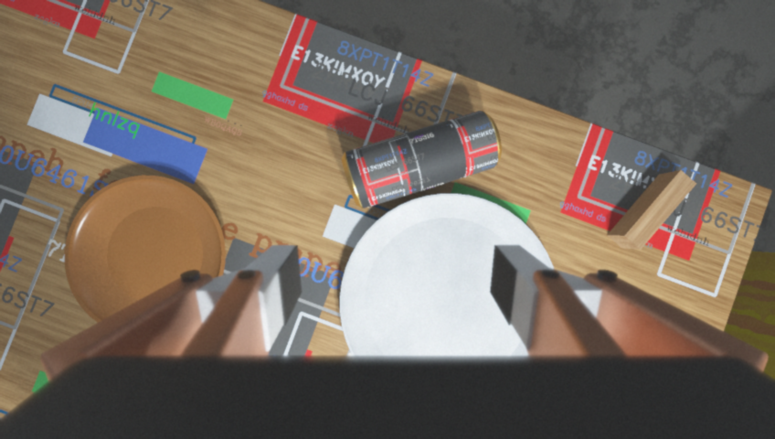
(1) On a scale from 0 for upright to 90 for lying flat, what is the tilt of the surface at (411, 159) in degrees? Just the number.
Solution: 86
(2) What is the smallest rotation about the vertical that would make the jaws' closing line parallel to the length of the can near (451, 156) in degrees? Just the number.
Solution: 17
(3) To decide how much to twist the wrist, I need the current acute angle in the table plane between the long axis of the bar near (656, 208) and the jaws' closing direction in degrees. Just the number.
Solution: 49
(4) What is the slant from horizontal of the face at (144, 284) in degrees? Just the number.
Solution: 0
